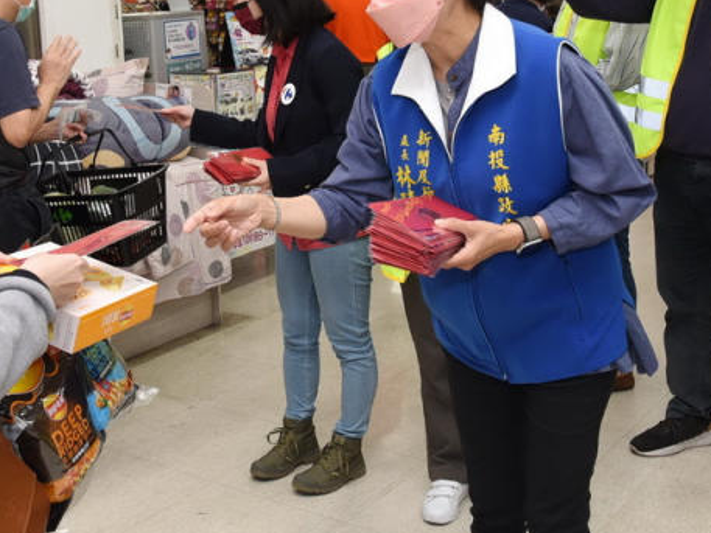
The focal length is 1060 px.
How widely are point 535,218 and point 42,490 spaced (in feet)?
3.09

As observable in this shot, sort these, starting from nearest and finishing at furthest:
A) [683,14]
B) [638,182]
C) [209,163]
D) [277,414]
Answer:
[638,182] → [209,163] → [683,14] → [277,414]

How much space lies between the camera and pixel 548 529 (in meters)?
2.11

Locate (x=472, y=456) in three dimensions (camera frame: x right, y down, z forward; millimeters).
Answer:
(238, 386, 2209)

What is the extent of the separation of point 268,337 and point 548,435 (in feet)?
10.0

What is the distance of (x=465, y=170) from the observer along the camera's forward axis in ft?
6.47

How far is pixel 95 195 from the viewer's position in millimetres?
2809

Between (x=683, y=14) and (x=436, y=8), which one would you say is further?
(x=683, y=14)

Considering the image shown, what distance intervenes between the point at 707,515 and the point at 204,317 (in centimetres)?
270

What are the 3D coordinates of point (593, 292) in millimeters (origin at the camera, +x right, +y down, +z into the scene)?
(449, 48, 2022)

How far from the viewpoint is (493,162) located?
194 cm

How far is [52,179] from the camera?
3.50 meters

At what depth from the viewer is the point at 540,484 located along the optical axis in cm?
211

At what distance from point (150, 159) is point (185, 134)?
1.30 feet

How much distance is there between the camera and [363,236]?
10.8 ft

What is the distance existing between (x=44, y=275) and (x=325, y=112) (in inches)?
67.1

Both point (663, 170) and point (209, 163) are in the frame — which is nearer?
point (209, 163)

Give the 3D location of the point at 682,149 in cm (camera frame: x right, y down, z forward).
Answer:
(99, -36, 323)

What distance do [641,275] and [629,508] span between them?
267cm

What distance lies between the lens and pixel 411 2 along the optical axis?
1.96m

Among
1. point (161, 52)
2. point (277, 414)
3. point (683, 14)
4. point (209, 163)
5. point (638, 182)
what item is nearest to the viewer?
point (638, 182)

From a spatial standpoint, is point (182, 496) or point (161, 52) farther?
point (161, 52)

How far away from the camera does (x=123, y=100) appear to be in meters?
4.30
